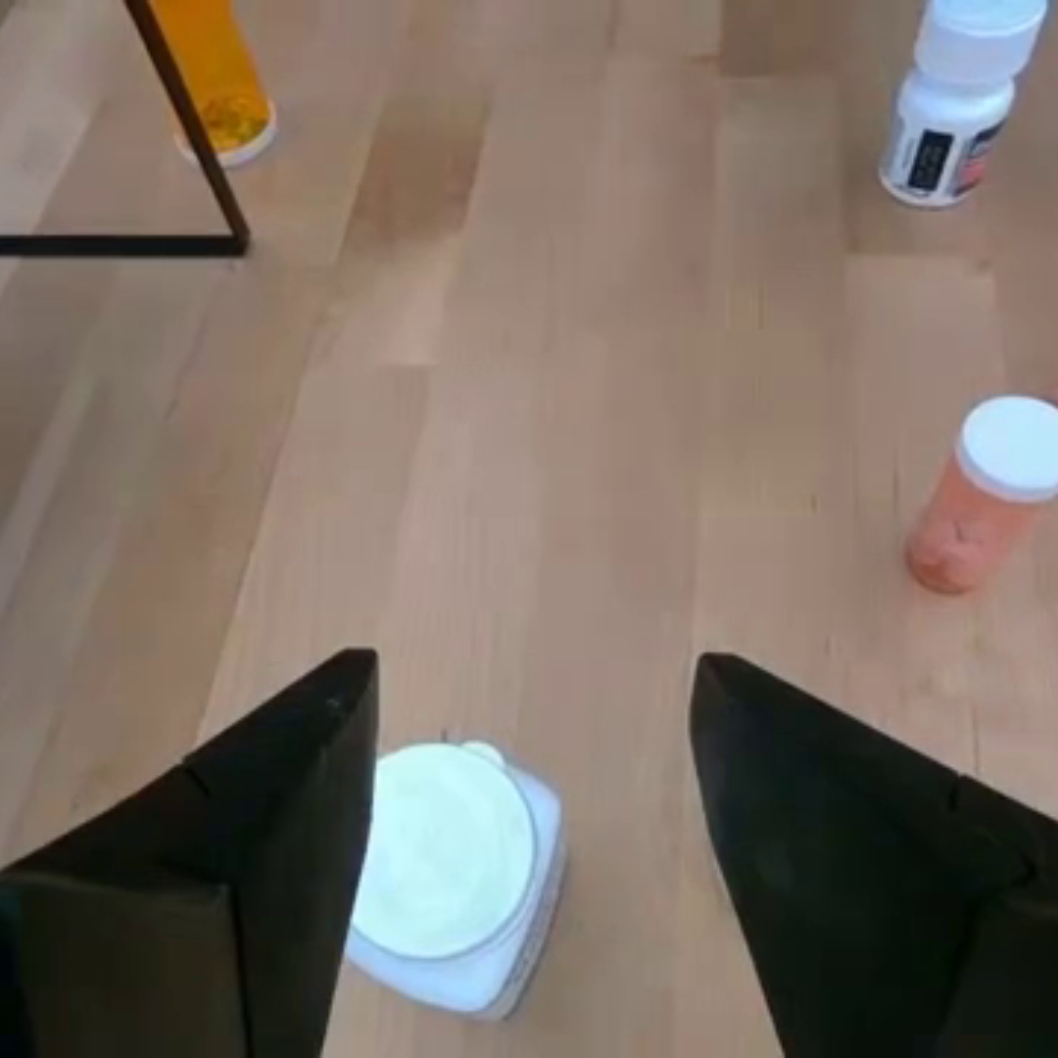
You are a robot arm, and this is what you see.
Pushing the orange bottle at [1015, 465] to the white bottle at [968, 119] moves it, in depth from the camera, farther
The answer for where the white bottle at [968, 119] is vertically in the image relative to the orange bottle at [1015, 465] is up.
For it to be horizontally centred in the picture, the white bottle at [968, 119] would have to travel to the left.
To bring the orange bottle at [1015, 465] to the horizontal middle of the image, push it to the left.
